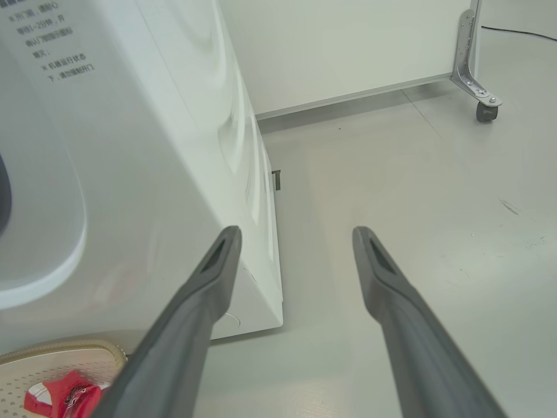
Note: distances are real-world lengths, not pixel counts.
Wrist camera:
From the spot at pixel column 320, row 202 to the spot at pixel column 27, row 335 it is 20.9 inches.
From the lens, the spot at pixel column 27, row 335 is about 14.6 inches away.
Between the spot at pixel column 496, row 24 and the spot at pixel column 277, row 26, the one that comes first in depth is the spot at pixel column 277, row 26.
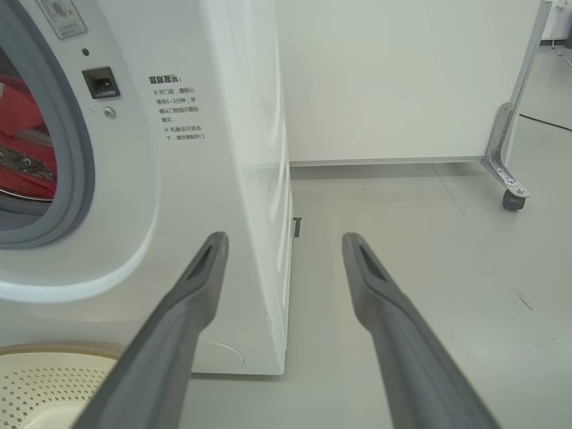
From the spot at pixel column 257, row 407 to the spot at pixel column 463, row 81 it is 33.1 inches.
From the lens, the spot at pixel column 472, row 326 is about 20.2 inches away.
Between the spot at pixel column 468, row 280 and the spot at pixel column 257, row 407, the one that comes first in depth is the spot at pixel column 257, row 407.
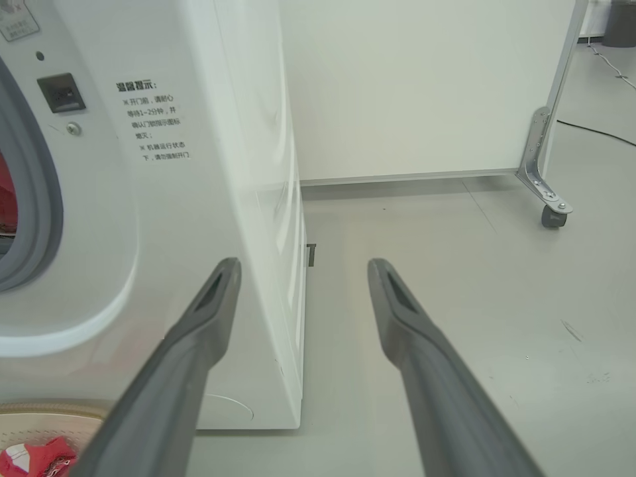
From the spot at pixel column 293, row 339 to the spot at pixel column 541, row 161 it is 31.9 inches.
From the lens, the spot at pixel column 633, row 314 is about 22.2 inches away.
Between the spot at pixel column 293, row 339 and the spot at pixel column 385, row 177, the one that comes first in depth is the spot at pixel column 293, row 339.
